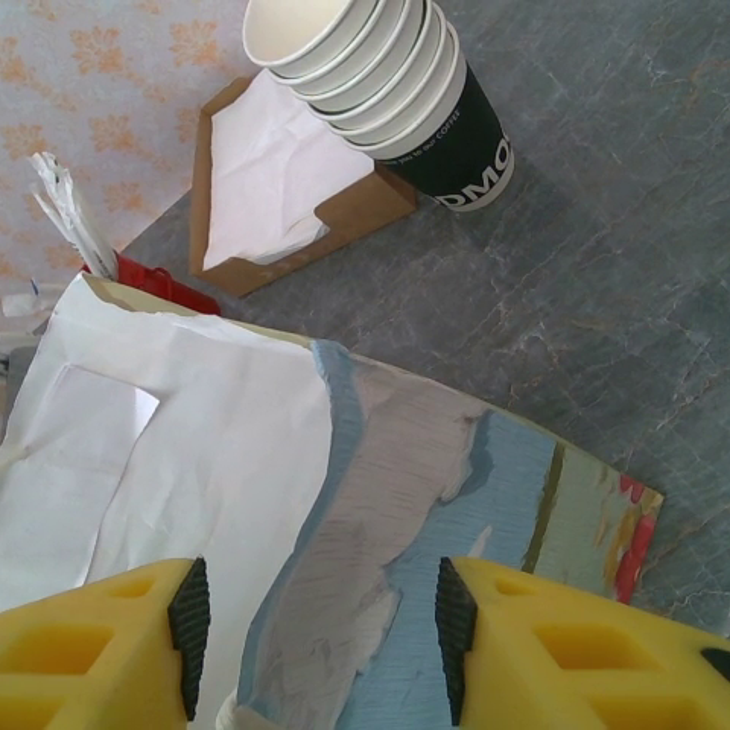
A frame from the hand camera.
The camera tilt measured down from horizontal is 49°.
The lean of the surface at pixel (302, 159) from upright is 84°.
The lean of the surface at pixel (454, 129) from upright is 6°.
